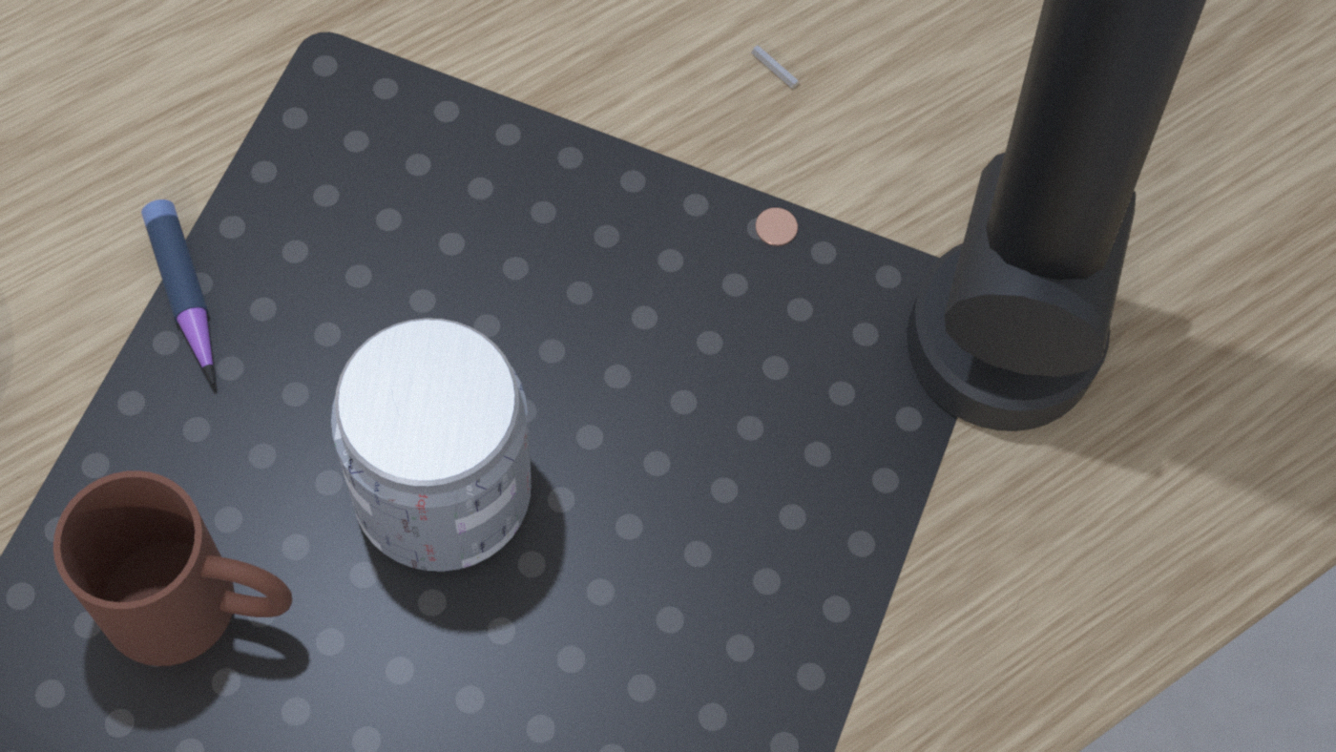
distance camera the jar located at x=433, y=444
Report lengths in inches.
33.3 inches or so.

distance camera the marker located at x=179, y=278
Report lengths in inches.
38.7 inches or so.

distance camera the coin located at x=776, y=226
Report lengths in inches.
40.5 inches or so.

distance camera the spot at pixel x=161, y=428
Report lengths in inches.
38.1 inches or so.

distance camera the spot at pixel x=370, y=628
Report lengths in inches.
36.6 inches or so.

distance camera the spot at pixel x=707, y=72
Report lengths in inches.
42.1 inches or so.

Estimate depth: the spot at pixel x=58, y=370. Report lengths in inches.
38.5 inches or so.

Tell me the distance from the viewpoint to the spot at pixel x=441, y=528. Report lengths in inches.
It's 34.7 inches away.

